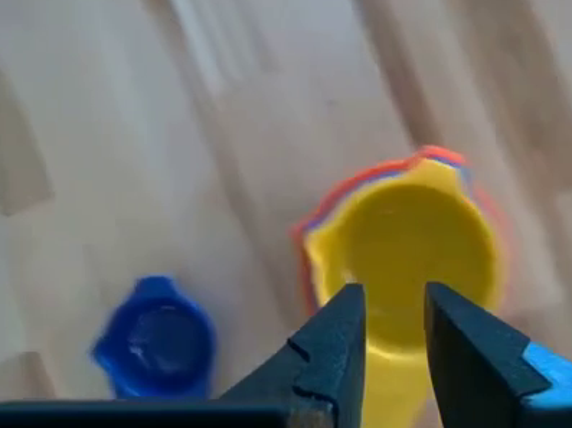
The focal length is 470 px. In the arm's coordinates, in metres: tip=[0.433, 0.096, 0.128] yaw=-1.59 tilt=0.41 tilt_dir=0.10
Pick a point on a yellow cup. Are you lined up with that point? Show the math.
Yellow cup: pixel (407, 255)
Spot straight below the gripper: (390, 276)
Gap right in the image ≈ 0.008 m
Gap up in the image ≈ 0.009 m
Image right, in the arm's axes = (cos(yaw), sin(yaw)) = (cos(-1.59), sin(-1.59)) = (-0.019, -1.000)
Image up, in the arm's axes = (-sin(yaw), cos(yaw)) = (1.000, -0.019)
Move = gap right · image right + gap up · image up = 0.008 · (-0.019, -1.000) + 0.009 · (1.000, -0.019) = (0.009, -0.008) m
New position = tip + move = (0.433, 0.096) + (0.009, -0.008) = (0.442, 0.088) m
Distance to move = √(0.009² + (-0.008)²) = 0.012 m
Lined up (within 0.02 m)? 0.012 < 0.02, so yes
